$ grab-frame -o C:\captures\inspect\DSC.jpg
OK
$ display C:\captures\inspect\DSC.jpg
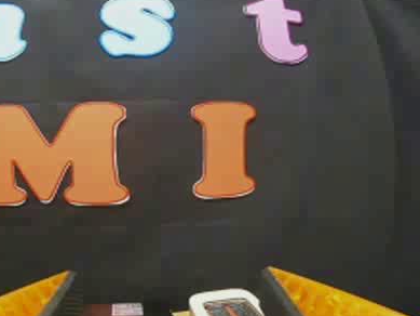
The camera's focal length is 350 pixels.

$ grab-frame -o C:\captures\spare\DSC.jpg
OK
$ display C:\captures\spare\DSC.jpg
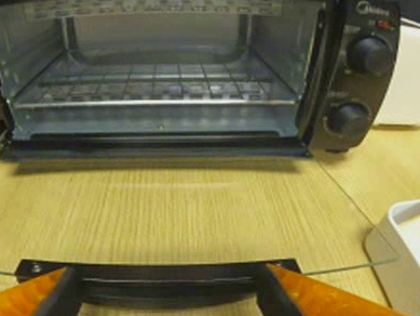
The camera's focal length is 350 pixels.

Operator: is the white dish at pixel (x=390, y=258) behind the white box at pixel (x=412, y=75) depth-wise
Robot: No.
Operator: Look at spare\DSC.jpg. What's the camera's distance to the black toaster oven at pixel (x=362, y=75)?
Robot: About 10.7 in.
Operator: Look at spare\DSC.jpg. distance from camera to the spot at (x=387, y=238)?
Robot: About 8.7 in.
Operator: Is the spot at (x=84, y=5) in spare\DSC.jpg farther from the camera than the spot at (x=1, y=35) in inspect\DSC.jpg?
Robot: No.
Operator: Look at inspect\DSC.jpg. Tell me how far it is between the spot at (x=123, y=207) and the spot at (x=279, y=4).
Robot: About 32.1 in.
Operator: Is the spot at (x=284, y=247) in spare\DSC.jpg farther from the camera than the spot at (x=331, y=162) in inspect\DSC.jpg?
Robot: No.
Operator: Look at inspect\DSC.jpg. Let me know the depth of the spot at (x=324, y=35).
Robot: About 39.7 in.
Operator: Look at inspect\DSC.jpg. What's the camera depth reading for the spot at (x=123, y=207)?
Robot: About 33.0 in.
